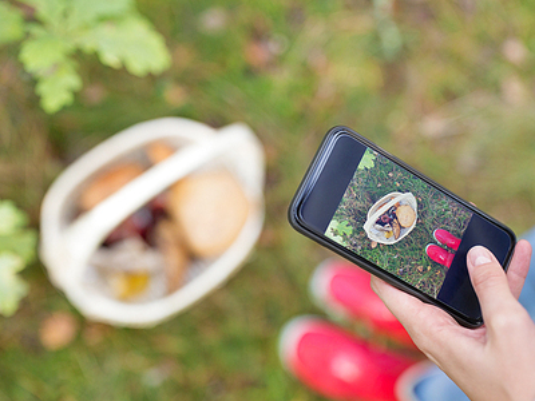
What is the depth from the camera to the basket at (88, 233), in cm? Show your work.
Opposite edges: (39, 219), (264, 219)
Real size across the line of sight ≈ 19.1 cm
Size in the image = 264 - 39 = 225 px
Focal length ≈ 820 px
Distance = focal length · real size / size in the image = 820 · 19.1 / 225 = 69.6 cm
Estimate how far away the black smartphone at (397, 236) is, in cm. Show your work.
Opposite edges: (314, 156), (507, 268)
Real size across the line of sight ≈ 14.6 cm
Size in the image = √((507 - 314)² + (268 - 156)²) = 223 px
Distance = focal length · real size / size in the image = 820 · 14.6 / 223 = 53.7 cm
